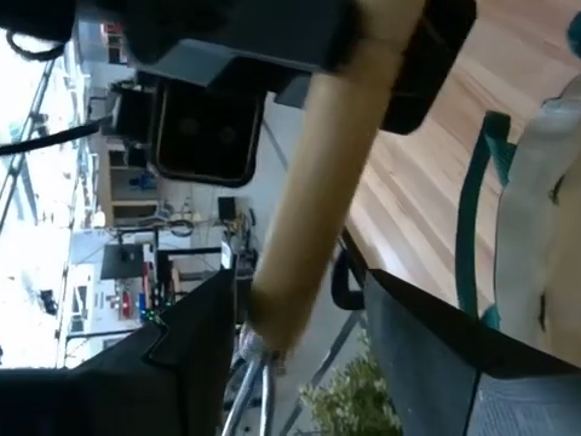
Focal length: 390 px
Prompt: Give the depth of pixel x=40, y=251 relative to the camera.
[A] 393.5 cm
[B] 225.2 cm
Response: [A]

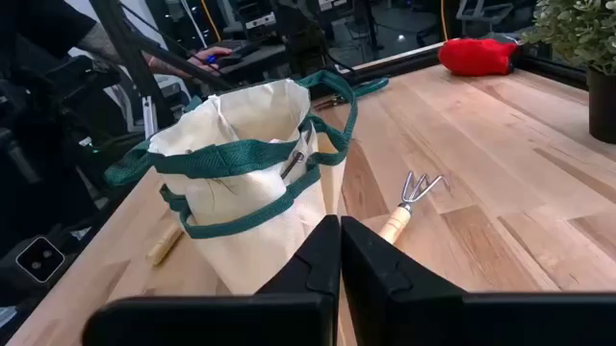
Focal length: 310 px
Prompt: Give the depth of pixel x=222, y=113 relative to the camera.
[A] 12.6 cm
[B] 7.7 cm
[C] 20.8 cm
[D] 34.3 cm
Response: [D]

